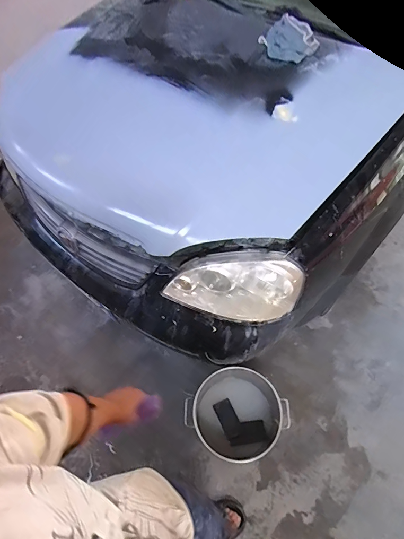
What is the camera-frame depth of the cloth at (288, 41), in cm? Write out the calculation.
Opposite edges: (270, 59), (308, 24)
Real size across the line of sight ≈ 17.2 cm
Size in the image = √((308 − 270)² + (59 − 24)²) = 52 px
Focal length ≈ 320 px
Distance from the camera = focal length × real size / size in the image = 320 × 17.2 / 52 = 105.8 cm
